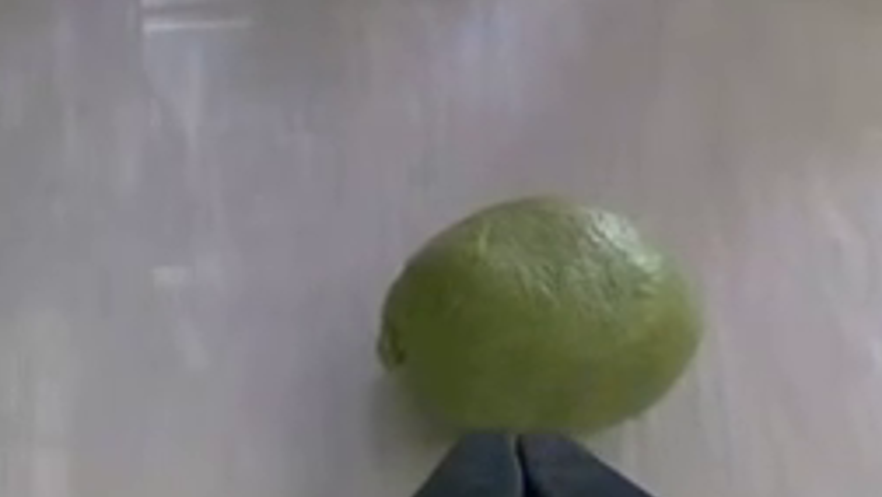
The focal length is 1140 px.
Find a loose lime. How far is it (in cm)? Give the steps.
Pixel: (540, 309)
Endpoints: (383, 311), (702, 321)
Size in the image = sqrt((702 - 383)**2 + (321 - 311)**2) = 319 px
Physical size ~ 6.0 cm
Distance from the camera = focal length * physical size / size in the image = 1140 * 6.0 / 319 = 21.4 cm
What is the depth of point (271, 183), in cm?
25.3
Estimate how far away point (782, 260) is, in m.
0.26
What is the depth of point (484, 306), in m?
0.20
